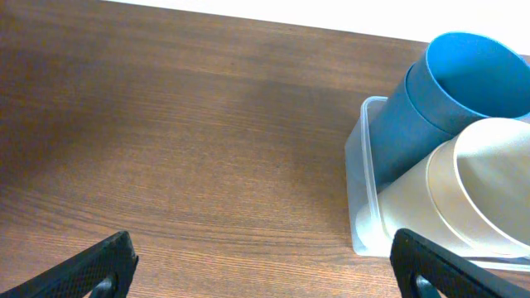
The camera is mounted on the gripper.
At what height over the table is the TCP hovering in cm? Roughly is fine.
25 centimetres.
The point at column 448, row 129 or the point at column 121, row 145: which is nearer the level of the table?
The point at column 121, row 145.
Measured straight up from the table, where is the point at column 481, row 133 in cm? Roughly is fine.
20 centimetres.
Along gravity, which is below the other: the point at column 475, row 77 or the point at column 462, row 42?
The point at column 475, row 77.
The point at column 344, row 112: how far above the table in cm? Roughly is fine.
0 centimetres.
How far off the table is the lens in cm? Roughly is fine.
35 centimetres.
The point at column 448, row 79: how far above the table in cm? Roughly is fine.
15 centimetres.
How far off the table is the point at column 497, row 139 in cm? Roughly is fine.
19 centimetres.
